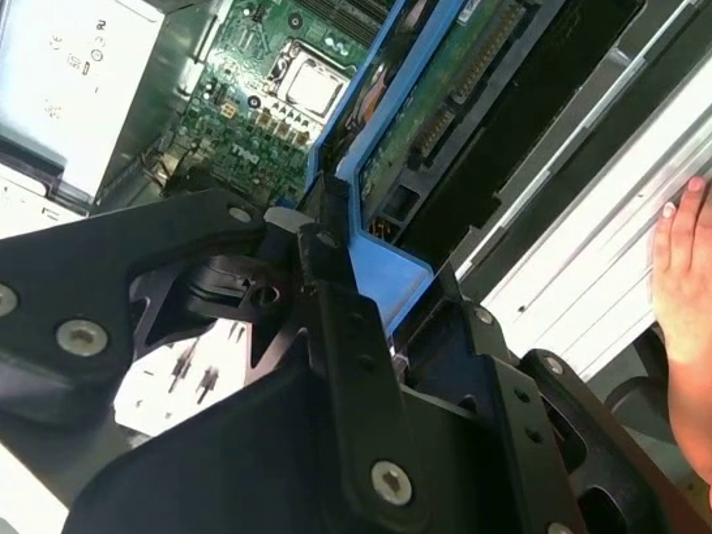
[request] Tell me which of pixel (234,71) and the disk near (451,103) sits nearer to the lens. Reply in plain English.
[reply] Measured from the camera, the closer of pixel (234,71) and the disk near (451,103) is the disk near (451,103).
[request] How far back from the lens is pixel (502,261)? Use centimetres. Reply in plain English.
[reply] In this image, the depth of pixel (502,261) is roughly 34.4 centimetres.
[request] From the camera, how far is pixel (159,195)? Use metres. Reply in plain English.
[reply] Pixel (159,195) lies at roughly 0.418 metres from the camera.
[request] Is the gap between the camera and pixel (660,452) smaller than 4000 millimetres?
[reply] Yes
